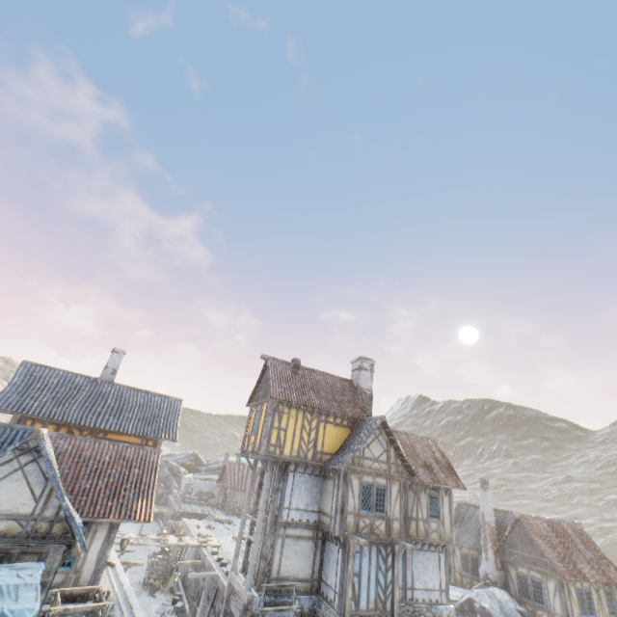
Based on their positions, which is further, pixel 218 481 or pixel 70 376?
pixel 218 481

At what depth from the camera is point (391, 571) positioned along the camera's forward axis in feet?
50.7

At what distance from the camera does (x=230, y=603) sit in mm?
16312

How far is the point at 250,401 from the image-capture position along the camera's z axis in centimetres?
2158

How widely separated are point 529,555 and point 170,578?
28.3 m

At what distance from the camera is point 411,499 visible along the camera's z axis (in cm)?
1861

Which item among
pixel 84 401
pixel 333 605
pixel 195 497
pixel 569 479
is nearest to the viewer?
pixel 333 605

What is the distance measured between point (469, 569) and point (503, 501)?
186 ft

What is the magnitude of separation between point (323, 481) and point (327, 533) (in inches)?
97.8

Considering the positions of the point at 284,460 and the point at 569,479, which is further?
the point at 569,479

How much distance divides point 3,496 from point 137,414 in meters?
12.4

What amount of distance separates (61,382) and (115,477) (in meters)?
8.50

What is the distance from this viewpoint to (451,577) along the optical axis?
2606cm

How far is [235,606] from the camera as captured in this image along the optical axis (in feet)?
51.6

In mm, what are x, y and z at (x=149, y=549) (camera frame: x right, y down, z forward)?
(-16884, 25710, 32844)

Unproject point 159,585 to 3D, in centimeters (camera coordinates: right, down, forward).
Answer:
(-1172, 2180, 2427)

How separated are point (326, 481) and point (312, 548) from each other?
3.27 meters

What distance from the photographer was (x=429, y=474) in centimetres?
1962

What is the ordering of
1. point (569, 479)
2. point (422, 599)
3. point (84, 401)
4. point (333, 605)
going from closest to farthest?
point (333, 605)
point (422, 599)
point (84, 401)
point (569, 479)

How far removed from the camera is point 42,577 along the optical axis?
9.02 metres

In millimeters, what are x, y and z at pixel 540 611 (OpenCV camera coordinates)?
(14961, 19564, 19906)

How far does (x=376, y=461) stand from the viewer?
1750 cm

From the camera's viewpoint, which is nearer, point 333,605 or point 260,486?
point 333,605
